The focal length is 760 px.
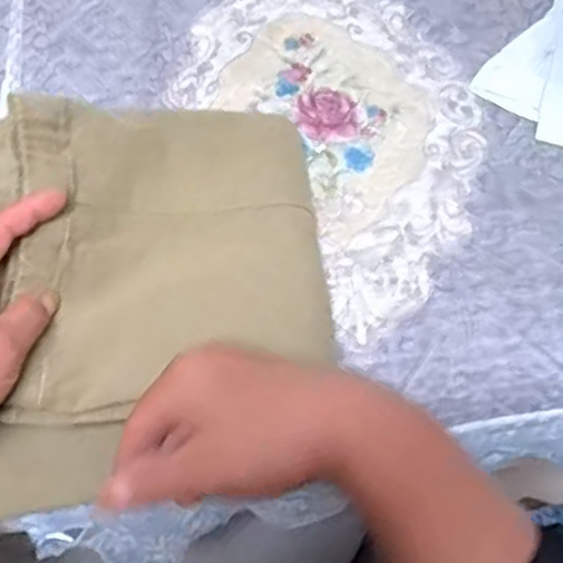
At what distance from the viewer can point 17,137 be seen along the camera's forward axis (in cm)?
43.5

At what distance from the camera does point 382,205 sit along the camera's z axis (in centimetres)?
53.9

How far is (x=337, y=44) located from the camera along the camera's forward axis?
616mm

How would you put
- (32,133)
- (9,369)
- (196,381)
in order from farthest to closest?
(32,133) > (9,369) > (196,381)

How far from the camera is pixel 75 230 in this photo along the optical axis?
0.45 metres

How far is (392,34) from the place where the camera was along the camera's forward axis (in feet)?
2.03

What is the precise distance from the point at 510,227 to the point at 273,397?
26.8 centimetres

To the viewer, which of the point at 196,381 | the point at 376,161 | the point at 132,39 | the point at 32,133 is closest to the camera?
the point at 196,381

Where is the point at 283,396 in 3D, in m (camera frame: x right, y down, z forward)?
(0.001, 0.049, 0.330)

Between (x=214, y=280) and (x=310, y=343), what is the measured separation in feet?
0.24

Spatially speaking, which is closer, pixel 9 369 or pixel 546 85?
pixel 9 369

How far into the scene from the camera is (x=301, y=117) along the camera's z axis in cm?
58.3

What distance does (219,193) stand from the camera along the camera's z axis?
1.639ft

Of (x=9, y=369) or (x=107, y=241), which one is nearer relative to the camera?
(x=9, y=369)

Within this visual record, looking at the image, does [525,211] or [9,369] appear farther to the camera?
[525,211]

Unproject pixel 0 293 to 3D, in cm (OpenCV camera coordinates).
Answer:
(-15.6, 0.7, 42.9)

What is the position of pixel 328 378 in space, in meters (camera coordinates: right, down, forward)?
(0.020, 0.042, 0.330)

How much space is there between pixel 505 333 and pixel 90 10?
16.70 inches

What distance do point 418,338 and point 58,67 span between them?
0.35 meters

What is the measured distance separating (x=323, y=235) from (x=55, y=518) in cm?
26.1

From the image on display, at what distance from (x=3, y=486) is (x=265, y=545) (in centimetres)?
39.5

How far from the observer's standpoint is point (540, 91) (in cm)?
57.3

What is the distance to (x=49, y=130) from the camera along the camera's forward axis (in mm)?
448
